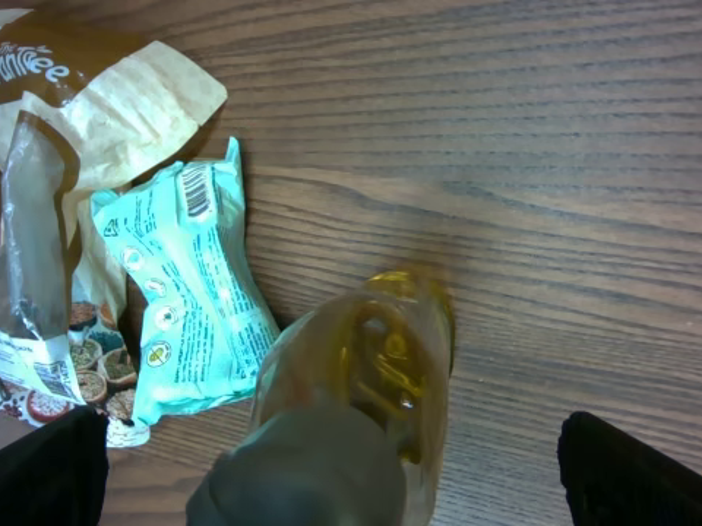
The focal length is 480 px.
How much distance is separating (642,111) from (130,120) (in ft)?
0.723

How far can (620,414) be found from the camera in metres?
0.204

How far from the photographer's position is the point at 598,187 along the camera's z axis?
0.203 m

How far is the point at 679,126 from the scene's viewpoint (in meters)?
0.195

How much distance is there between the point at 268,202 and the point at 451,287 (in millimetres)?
98

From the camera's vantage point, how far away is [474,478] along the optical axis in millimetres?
218

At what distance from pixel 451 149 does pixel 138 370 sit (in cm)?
18.9

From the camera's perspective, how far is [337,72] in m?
0.225

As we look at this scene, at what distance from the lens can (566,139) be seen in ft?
0.671

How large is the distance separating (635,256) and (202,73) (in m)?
0.217

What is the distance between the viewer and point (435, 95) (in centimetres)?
21.6

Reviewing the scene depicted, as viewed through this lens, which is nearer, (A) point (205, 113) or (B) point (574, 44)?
(B) point (574, 44)

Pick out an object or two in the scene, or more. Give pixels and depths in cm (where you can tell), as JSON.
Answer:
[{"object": "bench", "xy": [613, 176], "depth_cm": 20.1}, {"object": "teal packet", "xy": [182, 285], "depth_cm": 22.4}, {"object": "little yellow bottle", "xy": [372, 367]}]

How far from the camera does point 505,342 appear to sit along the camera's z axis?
213mm

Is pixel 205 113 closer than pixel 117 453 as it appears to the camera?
Yes

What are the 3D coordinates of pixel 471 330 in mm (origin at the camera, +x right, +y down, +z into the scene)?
(55, 31, 216)

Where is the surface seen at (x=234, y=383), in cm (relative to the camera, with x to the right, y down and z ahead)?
(-5.1, 5.3, 20.7)

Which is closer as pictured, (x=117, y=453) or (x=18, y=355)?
(x=18, y=355)
